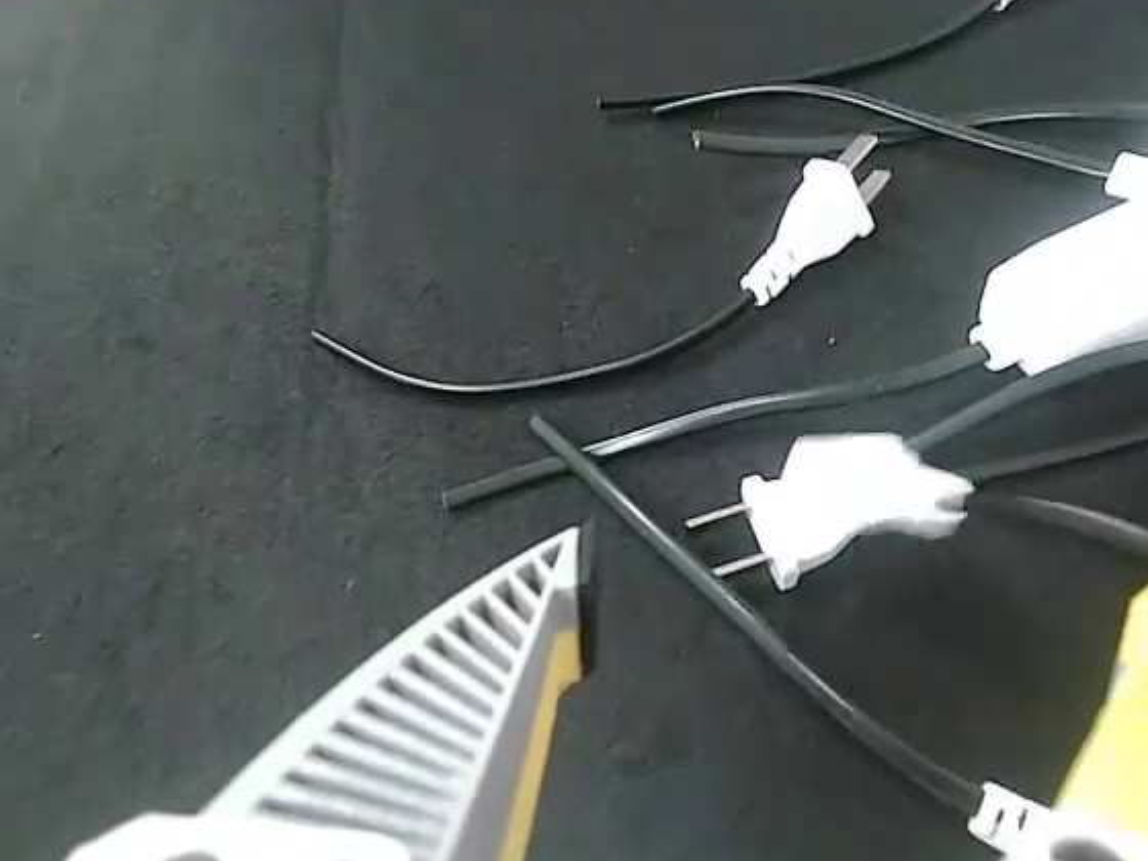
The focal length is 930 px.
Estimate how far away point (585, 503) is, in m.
0.226
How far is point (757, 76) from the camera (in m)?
0.296
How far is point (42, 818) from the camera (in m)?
0.204
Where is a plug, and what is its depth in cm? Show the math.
Location: (827, 214)
Endpoints: (794, 191), (836, 252)
Apparent span = √((836 − 794)² + (252 − 191)²) = 74 px
Real span ≈ 2.0 cm
Depth = focal length × real span / apparent span = 930 × 2.0 / 74 = 25.1 cm
